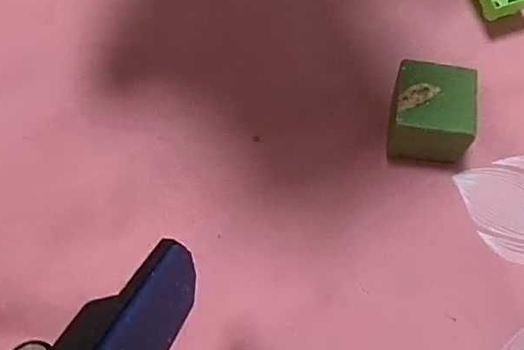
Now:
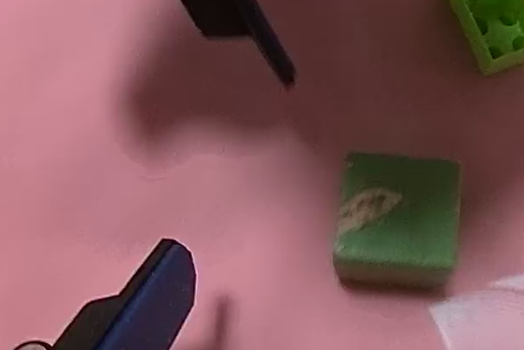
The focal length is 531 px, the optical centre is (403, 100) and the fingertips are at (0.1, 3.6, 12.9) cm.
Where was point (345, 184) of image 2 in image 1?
[401, 81]
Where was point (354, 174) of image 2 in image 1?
[407, 74]
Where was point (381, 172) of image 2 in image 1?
[425, 73]
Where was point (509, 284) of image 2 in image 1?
[508, 163]
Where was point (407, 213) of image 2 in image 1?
[443, 100]
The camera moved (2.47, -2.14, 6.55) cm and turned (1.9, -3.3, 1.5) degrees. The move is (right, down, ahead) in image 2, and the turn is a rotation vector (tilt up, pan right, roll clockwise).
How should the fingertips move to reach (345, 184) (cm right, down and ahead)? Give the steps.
Same point in image 1: (401, 81)
Lens distortion: small
With the camera's turn undone = (401, 81) rotated by (-1.9, 3.3, -1.5) degrees = (431, 98)
Disparity in x = 431 - 345 = 86 px
Pixels from centre = 431 - 403 = 28 px
Depth = (focal length * move right - pixels from centre * move ahead) / disparity = (531 * 2.47 - 28 * 6.55) / 86 = (1311.57 - 183.4) / 86 = 1128.17 / 86 = 13.1 cm
Right of the camera = (x - centre x) * depth / focal length = (345 - 403) * 13.1 / 531 = -1.4 cm
Down from the camera = (y - centre y) * depth / focal length = (184 - 100) * 13.1 / 531 = 2.1 cm
Offset = (right, down, depth) - fingertips = (-1.4, 2.1, 13.1) - (0.1, 3.6, 12.9) = (-1.5, -1.5, 0.2) cm
Between the fingers? maybe
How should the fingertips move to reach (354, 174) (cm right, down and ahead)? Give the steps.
Same point in image 1: (407, 74)
Lens distortion: small
With the camera's turn undone = (407, 74) rotated by (-1.9, 3.3, -1.5) degrees = (437, 91)
Disparity in x = 437 - 354 = 83 px
Pixels from centre = 437 - 403 = 34 px
Depth = (focal length * move right - pixels from centre * move ahead) / disparity = (531 * 2.47 - 34 * 6.55) / 83 = (1311.57 - 222.7) / 83 = 1088.87 / 83 = 13.1 cm
Right of the camera = (x - centre x) * depth / focal length = (354 - 403) * 13.1 / 531 = -1.2 cm
Down from the camera = (y - centre y) * depth / focal length = (174 - 100) * 13.1 / 531 = 1.8 cm
Offset = (right, down, depth) - fingertips = (-1.2, 1.8, 13.1) - (0.1, 3.6, 12.9) = (-1.3, -1.8, 0.2) cm
Between the fingers? maybe
